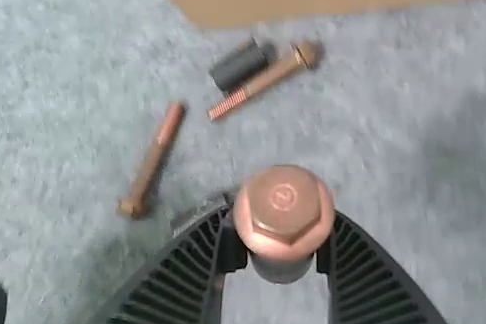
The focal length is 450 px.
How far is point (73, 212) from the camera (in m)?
0.284
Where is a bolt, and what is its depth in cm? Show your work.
Position in the image: (132, 206)
Endpoints: (128, 215), (183, 104)
Size in pixels = √((183 − 128)² + (215 − 104)²) = 124 px
Physical size ≈ 7.4 cm
Distance from the camera = focal length × physical size ÷ size in pixels = 450 × 7.4 ÷ 124 = 26.9 cm
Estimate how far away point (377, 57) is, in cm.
26.8
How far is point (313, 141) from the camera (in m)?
0.262
